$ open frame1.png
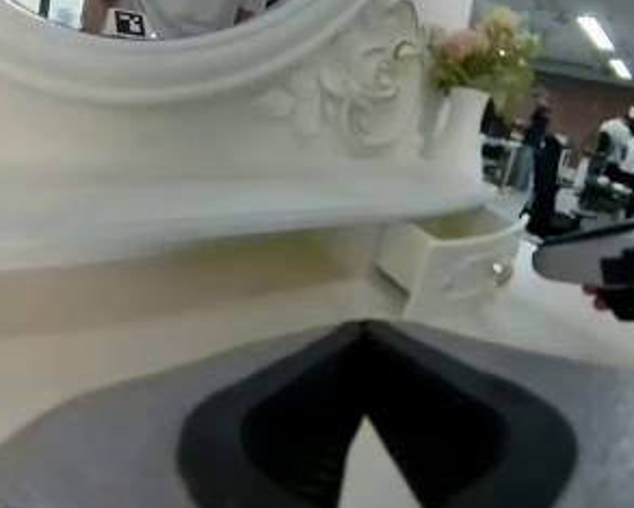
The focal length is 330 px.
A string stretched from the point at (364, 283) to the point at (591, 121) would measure 624 cm.
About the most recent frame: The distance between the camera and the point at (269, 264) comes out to 32 cm.
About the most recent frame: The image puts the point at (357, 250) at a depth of 31 cm.
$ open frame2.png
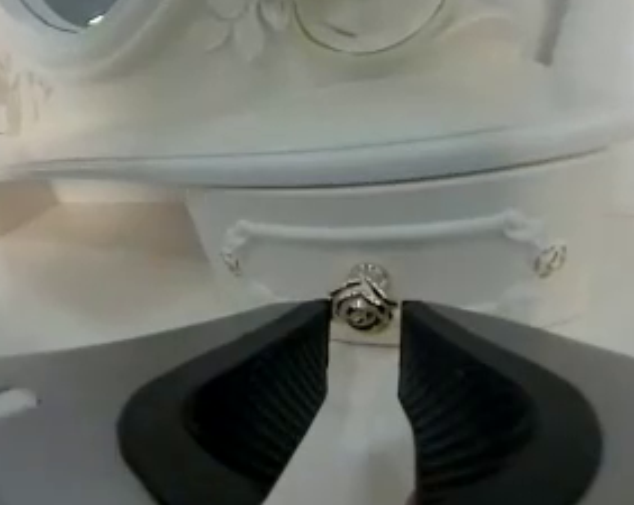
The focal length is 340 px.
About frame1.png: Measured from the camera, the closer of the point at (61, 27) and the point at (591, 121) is the point at (61, 27).
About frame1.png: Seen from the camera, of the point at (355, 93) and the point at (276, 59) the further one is the point at (355, 93).
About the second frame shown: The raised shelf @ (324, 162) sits 11 cm from the camera.
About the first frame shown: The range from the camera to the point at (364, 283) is 32 cm.
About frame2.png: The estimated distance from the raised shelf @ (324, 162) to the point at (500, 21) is 17 cm.
